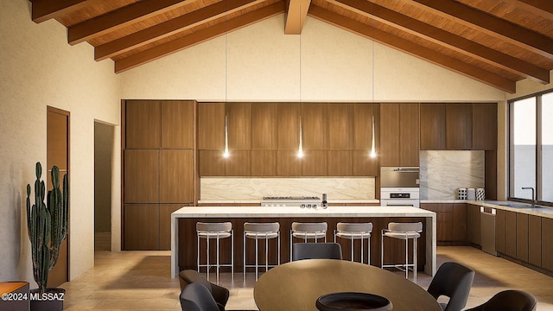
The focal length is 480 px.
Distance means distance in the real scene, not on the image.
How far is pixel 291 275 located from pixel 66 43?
435cm

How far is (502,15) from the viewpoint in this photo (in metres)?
5.91

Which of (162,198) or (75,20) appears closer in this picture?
(75,20)

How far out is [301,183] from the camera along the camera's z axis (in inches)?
365

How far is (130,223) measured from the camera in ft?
27.6

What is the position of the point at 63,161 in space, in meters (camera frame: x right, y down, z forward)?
(-2.66, 0.08, 6.00)

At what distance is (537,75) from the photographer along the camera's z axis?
7125 millimetres

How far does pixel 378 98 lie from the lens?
852 cm

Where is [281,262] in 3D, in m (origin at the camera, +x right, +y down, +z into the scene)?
(0.06, 1.46, 6.56)

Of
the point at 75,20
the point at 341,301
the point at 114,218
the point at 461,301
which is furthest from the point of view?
the point at 114,218

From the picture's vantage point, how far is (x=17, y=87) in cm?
477

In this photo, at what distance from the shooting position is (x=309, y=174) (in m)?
9.09

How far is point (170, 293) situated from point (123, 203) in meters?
3.29

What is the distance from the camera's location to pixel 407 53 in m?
8.40

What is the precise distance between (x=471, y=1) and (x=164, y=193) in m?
5.64

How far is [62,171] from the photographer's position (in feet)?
19.6

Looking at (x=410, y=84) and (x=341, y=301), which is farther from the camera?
(x=410, y=84)

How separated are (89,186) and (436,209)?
19.4 ft

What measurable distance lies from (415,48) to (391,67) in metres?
0.52

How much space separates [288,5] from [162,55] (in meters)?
2.28

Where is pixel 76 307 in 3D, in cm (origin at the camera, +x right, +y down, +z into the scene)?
(-208, 159, 500)

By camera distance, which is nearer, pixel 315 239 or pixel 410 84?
pixel 315 239

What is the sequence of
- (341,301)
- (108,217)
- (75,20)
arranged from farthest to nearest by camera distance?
(108,217) → (75,20) → (341,301)
